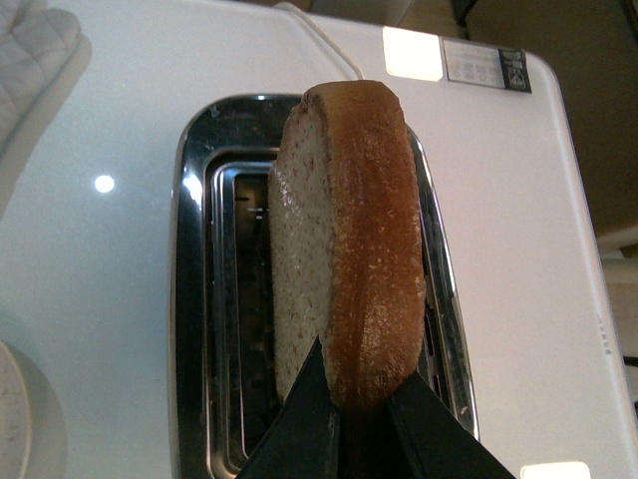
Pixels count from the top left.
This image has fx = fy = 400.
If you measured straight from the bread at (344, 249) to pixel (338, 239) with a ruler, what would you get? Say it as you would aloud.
two millimetres
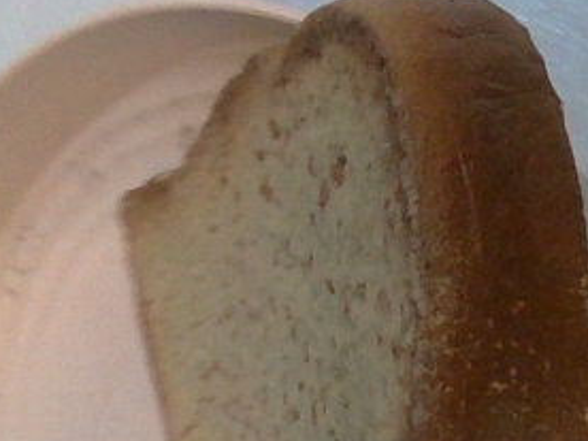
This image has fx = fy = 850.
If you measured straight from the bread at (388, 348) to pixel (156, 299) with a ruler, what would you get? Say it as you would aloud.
one hundred twenty-nine millimetres
